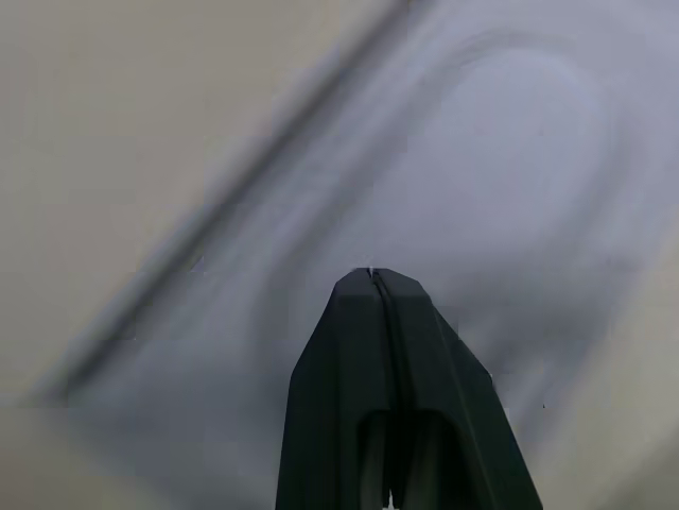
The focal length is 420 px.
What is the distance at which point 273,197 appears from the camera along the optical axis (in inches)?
4.16

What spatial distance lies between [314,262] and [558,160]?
0.244ft

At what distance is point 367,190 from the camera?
110 millimetres

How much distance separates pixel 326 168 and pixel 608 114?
8.5 centimetres

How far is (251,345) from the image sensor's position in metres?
0.096

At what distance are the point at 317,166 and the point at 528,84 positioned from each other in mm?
65

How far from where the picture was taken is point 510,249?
0.360 feet

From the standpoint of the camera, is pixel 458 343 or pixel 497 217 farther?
pixel 497 217

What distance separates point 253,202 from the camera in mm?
105

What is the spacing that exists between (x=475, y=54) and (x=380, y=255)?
0.063 meters

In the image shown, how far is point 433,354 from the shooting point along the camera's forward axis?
6.3 centimetres

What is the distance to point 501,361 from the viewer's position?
0.101 m

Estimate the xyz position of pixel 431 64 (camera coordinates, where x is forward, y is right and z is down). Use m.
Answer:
(0.115, 0.027, -0.052)

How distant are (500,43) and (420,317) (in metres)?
0.092

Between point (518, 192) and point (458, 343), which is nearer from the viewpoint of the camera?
point (458, 343)

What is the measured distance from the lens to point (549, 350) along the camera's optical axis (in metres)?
0.103

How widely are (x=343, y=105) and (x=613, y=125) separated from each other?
3.12 inches

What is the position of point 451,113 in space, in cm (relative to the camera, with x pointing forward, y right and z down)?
(11.4, 3.2, -3.9)

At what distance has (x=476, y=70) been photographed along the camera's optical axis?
116mm

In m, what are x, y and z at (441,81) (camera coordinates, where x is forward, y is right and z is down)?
(0.114, 0.030, -0.048)

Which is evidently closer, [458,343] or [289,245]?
[458,343]
